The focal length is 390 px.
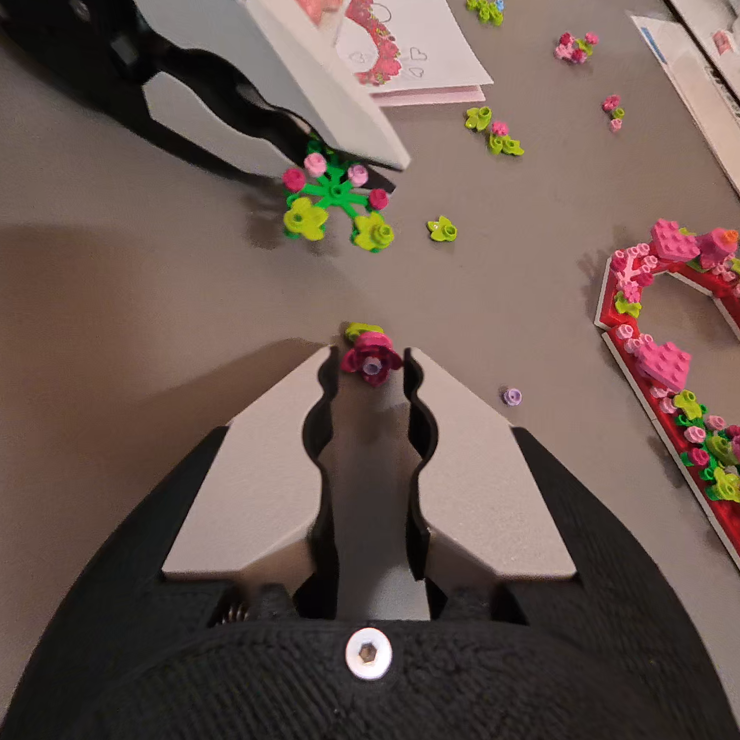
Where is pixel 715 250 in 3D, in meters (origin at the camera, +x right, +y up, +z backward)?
(0.186, 0.063, -0.209)

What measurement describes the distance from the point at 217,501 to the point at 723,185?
38.0 centimetres

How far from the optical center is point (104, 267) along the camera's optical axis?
15.0cm

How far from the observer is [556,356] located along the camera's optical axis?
188mm

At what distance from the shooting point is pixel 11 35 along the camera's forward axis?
15.1cm

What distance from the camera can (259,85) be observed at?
0.13 m

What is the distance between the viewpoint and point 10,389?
12.7cm

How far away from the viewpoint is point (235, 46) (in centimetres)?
12.2

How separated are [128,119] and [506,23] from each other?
267mm

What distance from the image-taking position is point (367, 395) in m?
0.16

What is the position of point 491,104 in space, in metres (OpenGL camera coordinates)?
(0.075, 0.162, -0.245)

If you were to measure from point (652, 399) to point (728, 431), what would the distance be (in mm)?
37

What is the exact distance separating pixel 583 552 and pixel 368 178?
141 mm

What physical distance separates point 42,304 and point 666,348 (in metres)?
0.26

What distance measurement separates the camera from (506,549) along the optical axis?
6.5 centimetres

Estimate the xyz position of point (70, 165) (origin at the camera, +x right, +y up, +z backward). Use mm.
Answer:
(-122, 82, -162)

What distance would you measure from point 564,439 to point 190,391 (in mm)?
158

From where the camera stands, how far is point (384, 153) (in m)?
0.14
